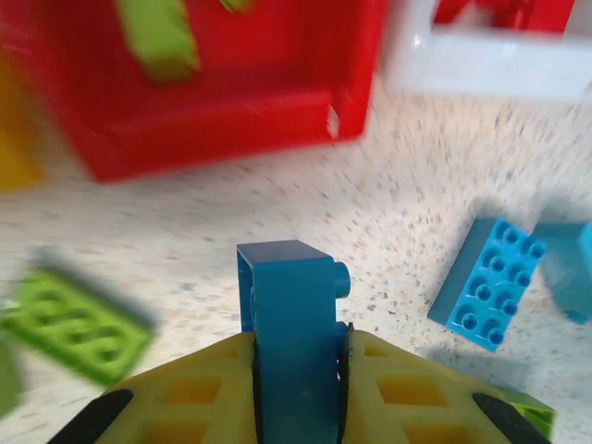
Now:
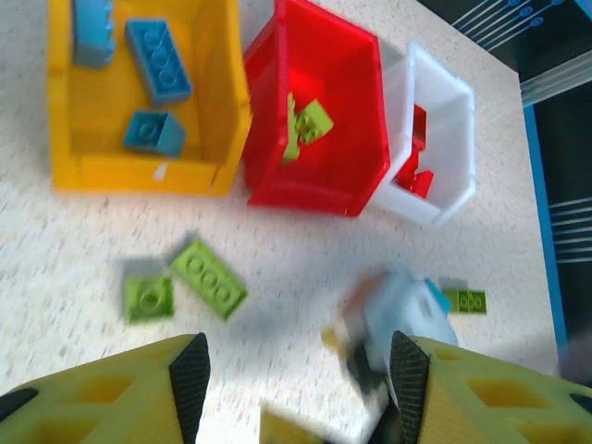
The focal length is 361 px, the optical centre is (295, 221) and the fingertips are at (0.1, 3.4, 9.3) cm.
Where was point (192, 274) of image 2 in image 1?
[43, 325]
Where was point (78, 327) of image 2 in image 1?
out of view
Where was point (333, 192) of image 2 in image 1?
[279, 101]
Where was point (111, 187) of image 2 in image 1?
out of view
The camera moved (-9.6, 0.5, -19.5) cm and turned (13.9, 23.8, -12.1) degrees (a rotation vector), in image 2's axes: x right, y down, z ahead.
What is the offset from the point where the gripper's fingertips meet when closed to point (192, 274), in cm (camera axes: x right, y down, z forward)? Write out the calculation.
Same point in image 1: (43, 325)
Lens distortion: small
Corrected for the turn = (43, 325) rotated by (-13.9, -23.8, 12.1) degrees = (-422, 410)
Shift in x = -422 − 192 = -614 px
Pixels from centre = -422 − 295 = -717 px
Depth = (focal length × move right − pixels from centre × move ahead) ÷ shift = (361 × (-9.6) − (-717) × (-19.5)) ÷ (-614) = (-3465.6 − 13981.5) ÷ (-614) = -17447.1 ÷ (-614) = 28.4 cm
Right of the camera = (x − centre x) × depth ÷ focal length = (192 − 295) × 28.4 ÷ 361 = -8.1 cm
Down from the camera = (y − centre y) × depth ÷ focal length = (274 − 221) × 28.4 ÷ 361 = 4.2 cm
From the fingertips = (right, down, depth) − fingertips = (-8.1, 4.2, 28.4) − (0.1, 3.4, 9.3) = (-8.2, 0.8, 19.1) cm
Between the fingers? no
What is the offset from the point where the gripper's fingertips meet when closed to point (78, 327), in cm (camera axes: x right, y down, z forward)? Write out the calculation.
Same point in image 1: out of view, so can't triangulate
Estimated depth ≈ 24.2 cm
Right of the camera ≈ -14.8 cm
Down from the camera ≈ 7.2 cm
From the fingertips = (right, down, depth) − fingertips = (-14.8, 7.2, 24.2) − (0.1, 3.4, 9.3) = (-14.9, 3.8, 14.9) cm
Between the fingers? no
